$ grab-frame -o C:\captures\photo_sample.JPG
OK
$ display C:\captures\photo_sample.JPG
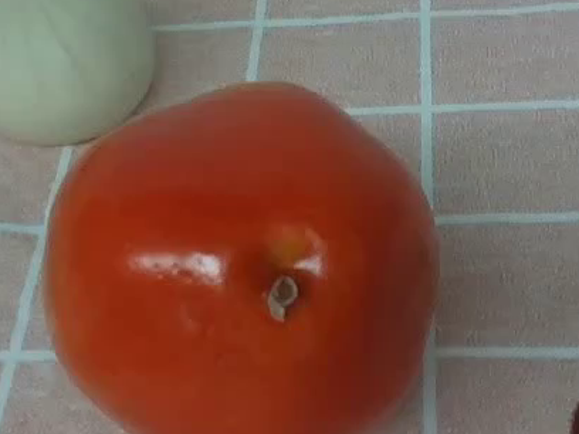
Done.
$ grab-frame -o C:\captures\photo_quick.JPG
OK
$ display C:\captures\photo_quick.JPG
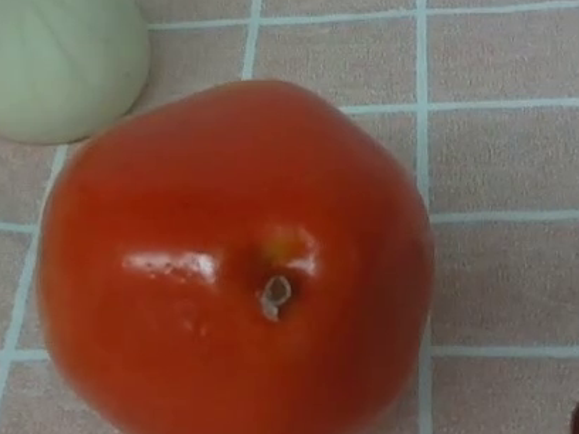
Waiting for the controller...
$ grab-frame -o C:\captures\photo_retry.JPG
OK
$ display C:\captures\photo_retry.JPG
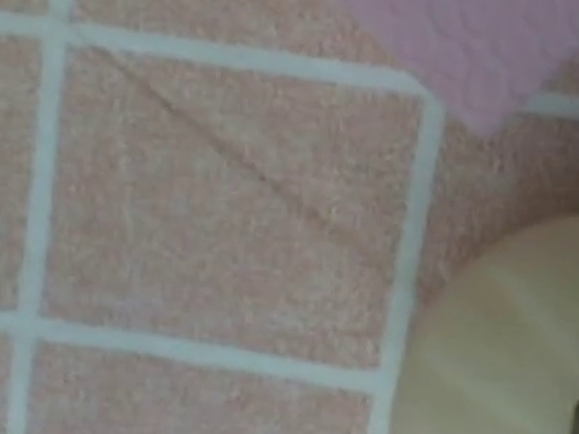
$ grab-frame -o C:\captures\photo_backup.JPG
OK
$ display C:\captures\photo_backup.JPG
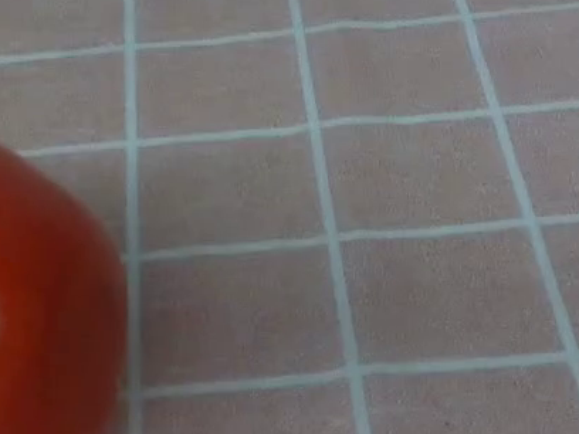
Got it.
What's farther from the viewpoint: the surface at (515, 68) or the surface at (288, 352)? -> surface at (515, 68)
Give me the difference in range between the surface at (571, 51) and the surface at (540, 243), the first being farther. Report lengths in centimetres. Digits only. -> 4.5
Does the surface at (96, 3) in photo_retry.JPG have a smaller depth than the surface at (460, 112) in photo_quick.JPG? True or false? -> true
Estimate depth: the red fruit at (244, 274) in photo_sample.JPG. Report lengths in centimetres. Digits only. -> 21.6
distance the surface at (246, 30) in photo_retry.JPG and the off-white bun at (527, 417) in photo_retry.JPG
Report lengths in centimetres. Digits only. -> 6.4
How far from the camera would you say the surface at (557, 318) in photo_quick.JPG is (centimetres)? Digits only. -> 28.4
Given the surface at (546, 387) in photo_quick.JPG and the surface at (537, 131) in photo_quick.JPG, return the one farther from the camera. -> surface at (537, 131) in photo_quick.JPG
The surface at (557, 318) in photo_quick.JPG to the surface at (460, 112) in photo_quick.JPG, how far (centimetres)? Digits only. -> 7.0
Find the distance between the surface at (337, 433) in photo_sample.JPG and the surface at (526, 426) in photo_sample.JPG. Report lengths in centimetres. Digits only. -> 4.9
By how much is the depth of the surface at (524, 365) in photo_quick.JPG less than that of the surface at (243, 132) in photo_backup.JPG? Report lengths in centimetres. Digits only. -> 5.3
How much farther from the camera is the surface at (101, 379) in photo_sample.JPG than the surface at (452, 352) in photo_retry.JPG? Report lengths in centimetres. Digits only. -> 8.6
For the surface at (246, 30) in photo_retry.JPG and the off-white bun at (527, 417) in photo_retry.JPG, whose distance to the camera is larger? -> surface at (246, 30) in photo_retry.JPG
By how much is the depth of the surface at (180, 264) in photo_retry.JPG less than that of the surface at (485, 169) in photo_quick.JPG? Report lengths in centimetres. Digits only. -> 13.7
